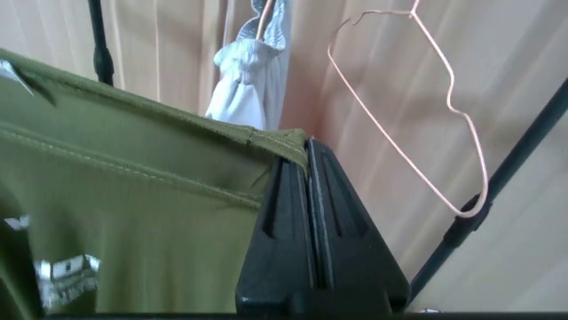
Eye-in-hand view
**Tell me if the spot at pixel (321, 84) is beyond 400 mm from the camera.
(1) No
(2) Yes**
2

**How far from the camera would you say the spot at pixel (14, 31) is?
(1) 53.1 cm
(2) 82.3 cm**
2

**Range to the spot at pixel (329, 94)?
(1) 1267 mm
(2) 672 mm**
2

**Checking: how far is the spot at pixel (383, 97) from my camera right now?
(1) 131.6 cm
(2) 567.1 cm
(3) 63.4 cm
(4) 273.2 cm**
3

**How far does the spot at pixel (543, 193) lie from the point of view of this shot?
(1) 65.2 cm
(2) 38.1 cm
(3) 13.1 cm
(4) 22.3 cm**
1

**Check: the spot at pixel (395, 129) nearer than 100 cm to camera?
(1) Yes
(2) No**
1

